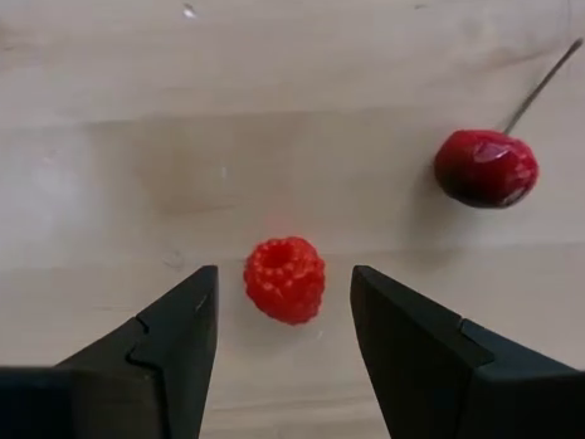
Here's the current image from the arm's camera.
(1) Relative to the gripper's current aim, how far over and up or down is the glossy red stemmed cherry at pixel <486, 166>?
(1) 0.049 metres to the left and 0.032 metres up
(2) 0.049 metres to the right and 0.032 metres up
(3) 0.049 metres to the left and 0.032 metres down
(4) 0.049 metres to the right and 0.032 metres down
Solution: (2)
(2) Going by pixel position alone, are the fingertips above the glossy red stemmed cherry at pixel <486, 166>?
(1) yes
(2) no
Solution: (2)
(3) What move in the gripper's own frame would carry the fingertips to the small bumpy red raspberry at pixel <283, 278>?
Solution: 0.003 metres to the left, 0.003 metres up and 0.000 metres back.
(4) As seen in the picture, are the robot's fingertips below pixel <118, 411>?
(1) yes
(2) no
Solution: (2)
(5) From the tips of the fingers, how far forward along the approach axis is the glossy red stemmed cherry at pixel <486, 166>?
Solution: 0.005 metres.
